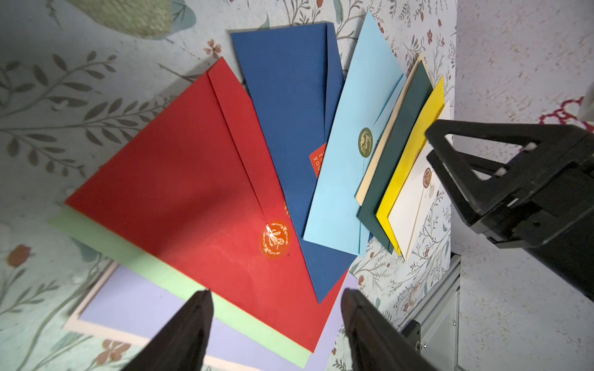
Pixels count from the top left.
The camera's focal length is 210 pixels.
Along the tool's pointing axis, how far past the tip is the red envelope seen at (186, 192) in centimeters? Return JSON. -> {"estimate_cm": 4.7}
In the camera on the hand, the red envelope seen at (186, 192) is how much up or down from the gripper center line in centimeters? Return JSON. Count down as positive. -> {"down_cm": -2.8}
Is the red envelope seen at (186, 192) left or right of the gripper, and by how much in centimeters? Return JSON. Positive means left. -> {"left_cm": 5.8}
